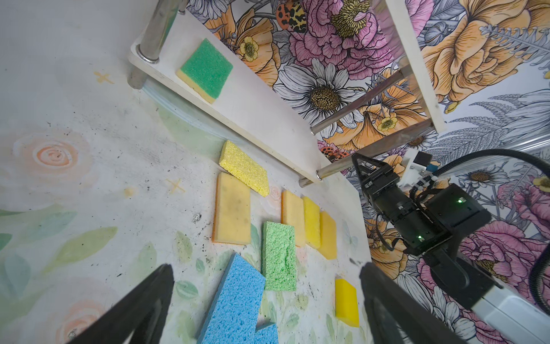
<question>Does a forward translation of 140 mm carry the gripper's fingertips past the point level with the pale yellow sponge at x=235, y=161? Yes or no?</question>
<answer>no</answer>
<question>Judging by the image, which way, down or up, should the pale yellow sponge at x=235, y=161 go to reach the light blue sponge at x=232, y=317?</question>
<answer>down</answer>
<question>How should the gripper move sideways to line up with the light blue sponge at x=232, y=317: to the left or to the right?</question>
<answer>left</answer>
